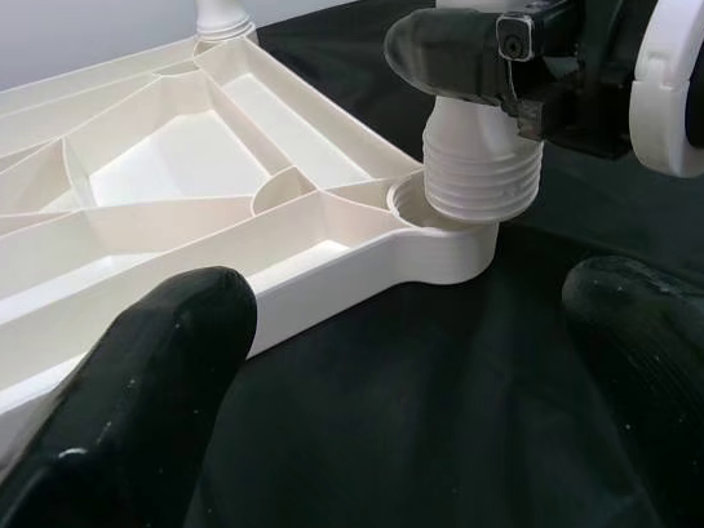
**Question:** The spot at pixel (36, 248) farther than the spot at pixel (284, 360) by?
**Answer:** 4.7 centimetres.

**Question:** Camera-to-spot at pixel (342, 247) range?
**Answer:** 28.2 centimetres.

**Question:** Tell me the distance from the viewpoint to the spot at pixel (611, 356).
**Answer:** 8.0 centimetres.

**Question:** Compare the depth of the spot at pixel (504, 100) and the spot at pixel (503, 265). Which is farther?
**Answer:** The spot at pixel (503, 265).

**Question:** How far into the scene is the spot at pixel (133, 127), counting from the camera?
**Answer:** 40.8 centimetres.

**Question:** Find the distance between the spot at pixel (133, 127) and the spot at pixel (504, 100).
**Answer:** 33.9 centimetres.

